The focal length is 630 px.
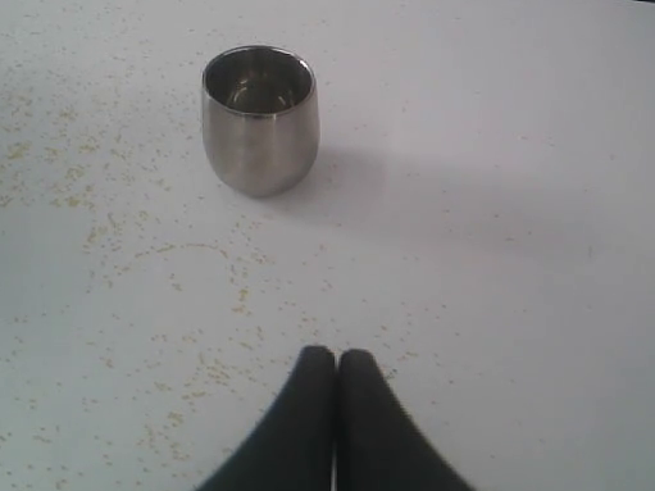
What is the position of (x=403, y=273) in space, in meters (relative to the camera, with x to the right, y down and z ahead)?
(0.046, 0.017, 0.381)

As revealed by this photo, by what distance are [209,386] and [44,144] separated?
0.220 metres

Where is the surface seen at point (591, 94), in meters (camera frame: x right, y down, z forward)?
(0.208, -0.119, 0.496)

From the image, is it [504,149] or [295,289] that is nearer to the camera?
[295,289]

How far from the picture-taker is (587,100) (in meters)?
0.490

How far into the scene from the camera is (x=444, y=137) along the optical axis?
1.498ft

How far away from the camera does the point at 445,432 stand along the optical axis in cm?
32.2

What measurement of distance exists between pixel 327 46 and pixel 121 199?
8.65 inches

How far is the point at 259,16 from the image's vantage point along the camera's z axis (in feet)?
1.781

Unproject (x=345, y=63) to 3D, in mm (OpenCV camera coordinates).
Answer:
(15, -147, 507)

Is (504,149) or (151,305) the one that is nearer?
(151,305)

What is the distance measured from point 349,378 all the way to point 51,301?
30.0cm

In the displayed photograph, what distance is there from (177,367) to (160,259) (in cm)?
7.3

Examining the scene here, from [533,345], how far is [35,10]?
0.473 metres

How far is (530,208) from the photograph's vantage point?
41.8 centimetres

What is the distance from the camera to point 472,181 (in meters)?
0.431

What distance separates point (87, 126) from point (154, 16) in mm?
142

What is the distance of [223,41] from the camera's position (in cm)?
51.7

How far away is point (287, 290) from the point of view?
370mm

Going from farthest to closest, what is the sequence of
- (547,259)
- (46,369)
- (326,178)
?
(326,178) > (547,259) > (46,369)

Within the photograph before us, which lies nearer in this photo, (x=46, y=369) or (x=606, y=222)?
(x=46, y=369)

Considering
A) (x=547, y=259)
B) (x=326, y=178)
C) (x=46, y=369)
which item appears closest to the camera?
(x=46, y=369)

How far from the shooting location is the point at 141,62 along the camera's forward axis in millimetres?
496
